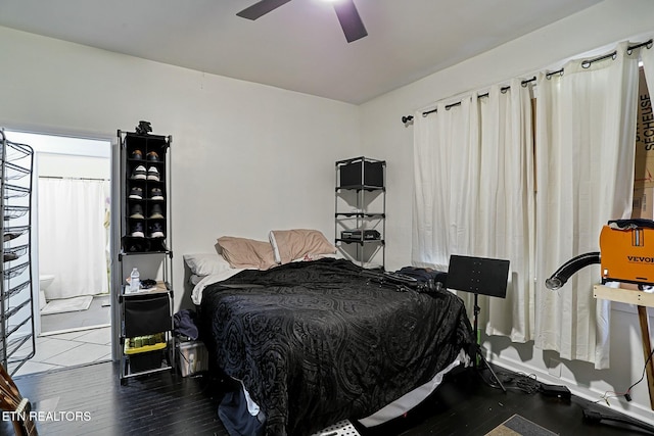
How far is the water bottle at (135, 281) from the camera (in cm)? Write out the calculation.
Endpoints: (135, 267), (134, 292)
Actual size ≈ 19.5 cm
Size in the image = √((135 − 134)² + (292 − 267)²) = 25 px
Focal length ≈ 340 px
Depth = focal length × actual size / size in the image = 340 × 19.5 / 25 = 265.2 cm
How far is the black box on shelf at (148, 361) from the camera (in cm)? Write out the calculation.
Endpoints: (129, 364), (163, 357)
Actual size ≈ 28.2 cm
Size in the image = √((163 − 129)² + (364 − 357)²) = 35 px
Depth = focal length × actual size / size in the image = 340 × 28.2 / 35 = 273.9 cm
